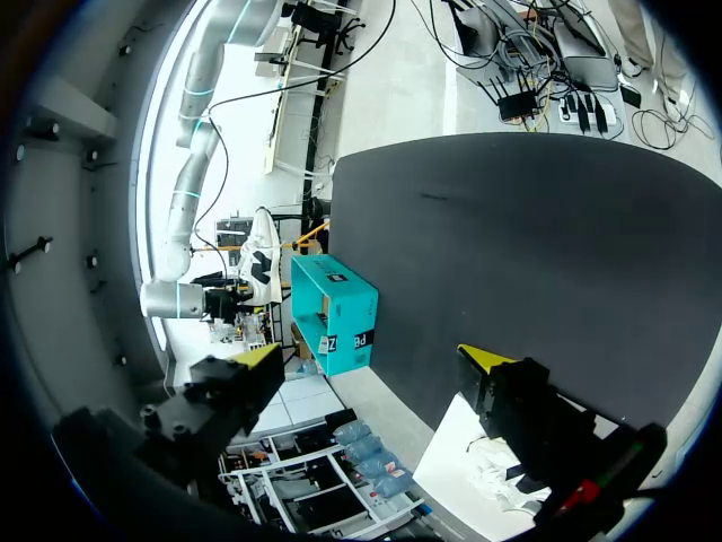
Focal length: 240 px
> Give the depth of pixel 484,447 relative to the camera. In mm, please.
approx. 332 mm
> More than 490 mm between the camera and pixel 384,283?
yep
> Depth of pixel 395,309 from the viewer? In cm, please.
approx. 63.2 cm
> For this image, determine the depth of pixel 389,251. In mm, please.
approx. 636 mm
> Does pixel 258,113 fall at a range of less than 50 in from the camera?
nope
